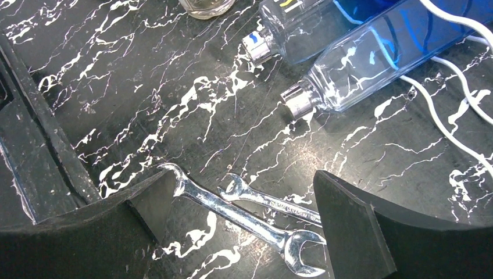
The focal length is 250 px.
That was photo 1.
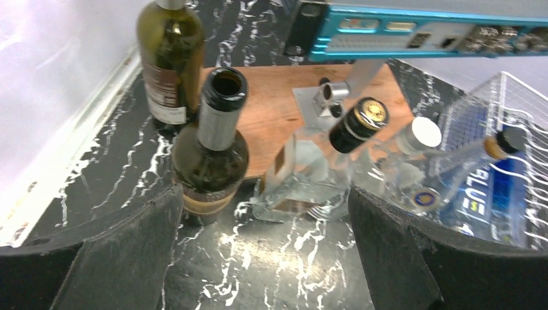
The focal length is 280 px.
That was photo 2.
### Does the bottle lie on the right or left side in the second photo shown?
left

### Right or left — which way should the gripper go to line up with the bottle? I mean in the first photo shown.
right

